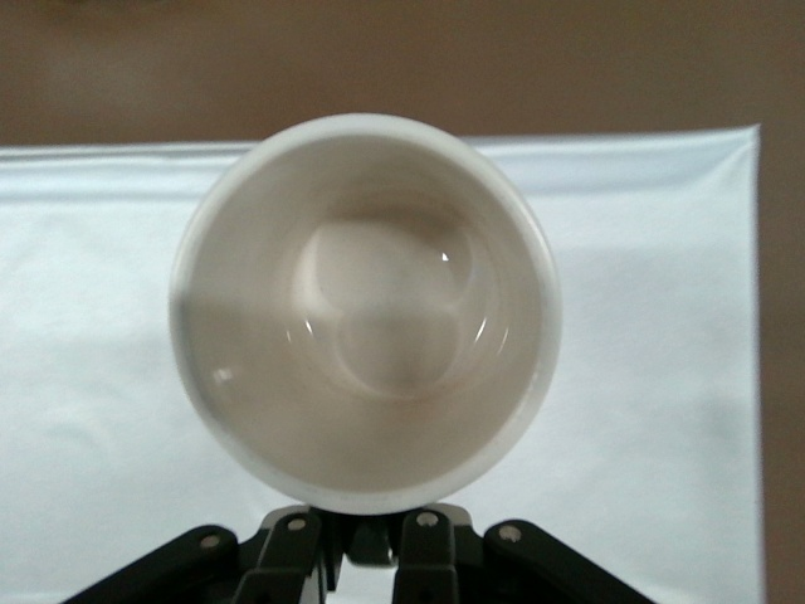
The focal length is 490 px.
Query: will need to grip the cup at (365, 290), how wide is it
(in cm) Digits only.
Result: 11.5
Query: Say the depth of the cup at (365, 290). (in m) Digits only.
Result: 0.192
